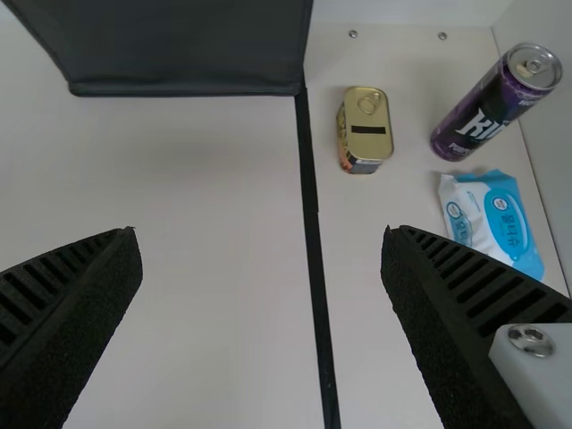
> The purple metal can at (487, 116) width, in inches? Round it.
Roughly 2 in.
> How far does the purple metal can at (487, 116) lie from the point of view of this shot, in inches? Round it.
Roughly 15 in.
